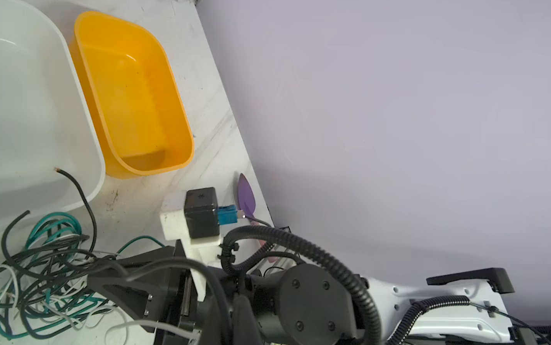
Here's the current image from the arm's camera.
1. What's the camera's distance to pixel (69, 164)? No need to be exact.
It's roughly 31 centimetres from the lens.
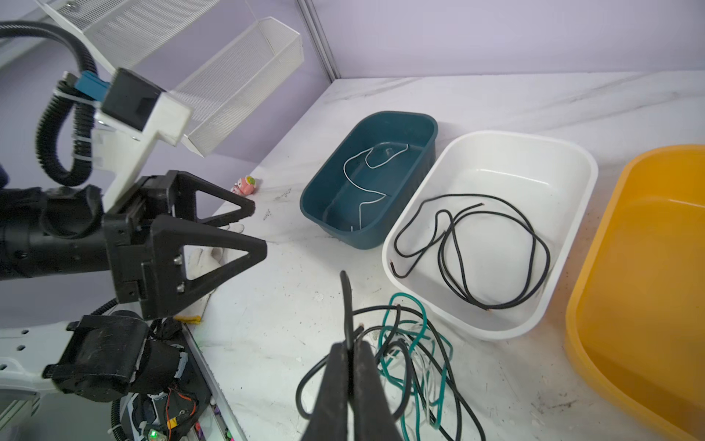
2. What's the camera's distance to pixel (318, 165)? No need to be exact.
It's roughly 57 centimetres from the lens.
